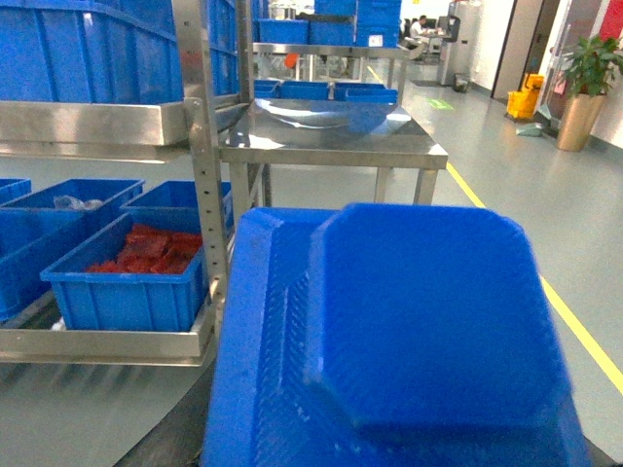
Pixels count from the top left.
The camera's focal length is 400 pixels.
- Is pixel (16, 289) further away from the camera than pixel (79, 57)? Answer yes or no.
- yes
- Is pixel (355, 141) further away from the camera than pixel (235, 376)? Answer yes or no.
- yes
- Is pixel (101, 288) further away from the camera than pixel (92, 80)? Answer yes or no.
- yes
